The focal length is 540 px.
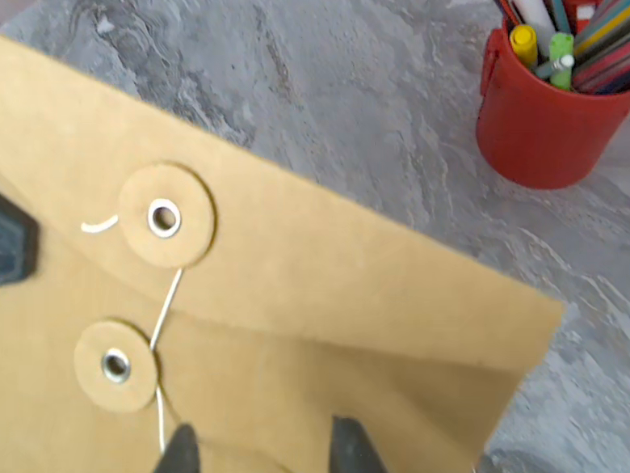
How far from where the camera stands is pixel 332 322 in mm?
125

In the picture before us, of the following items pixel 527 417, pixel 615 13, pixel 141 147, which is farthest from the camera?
pixel 527 417

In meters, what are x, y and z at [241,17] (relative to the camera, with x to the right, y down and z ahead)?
(-0.077, -0.212, 0.532)

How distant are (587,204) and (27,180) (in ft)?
1.34

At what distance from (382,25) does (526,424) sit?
334 millimetres

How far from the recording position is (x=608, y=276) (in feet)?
1.34

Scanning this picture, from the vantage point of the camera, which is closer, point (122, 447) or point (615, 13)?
point (122, 447)

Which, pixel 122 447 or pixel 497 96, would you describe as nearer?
pixel 122 447

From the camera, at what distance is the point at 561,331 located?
400 mm

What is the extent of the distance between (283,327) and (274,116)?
380 mm

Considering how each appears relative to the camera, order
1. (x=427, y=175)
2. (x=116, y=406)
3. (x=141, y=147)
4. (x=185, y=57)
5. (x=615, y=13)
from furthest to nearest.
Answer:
(x=185, y=57)
(x=427, y=175)
(x=615, y=13)
(x=116, y=406)
(x=141, y=147)

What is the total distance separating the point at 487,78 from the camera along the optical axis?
0.39 metres

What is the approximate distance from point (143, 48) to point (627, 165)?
44.8cm

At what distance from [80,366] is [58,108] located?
61mm

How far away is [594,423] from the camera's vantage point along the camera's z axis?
37.9cm

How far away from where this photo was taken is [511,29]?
35.7cm

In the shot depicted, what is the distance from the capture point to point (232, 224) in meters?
0.12

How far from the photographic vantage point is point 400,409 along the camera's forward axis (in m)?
0.13

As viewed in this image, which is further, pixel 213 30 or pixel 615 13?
pixel 213 30

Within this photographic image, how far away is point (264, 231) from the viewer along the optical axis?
12.2cm

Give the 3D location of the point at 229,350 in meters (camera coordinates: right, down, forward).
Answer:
(-0.021, 0.024, 0.132)

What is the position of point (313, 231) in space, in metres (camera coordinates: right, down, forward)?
(-0.001, -0.002, 0.120)
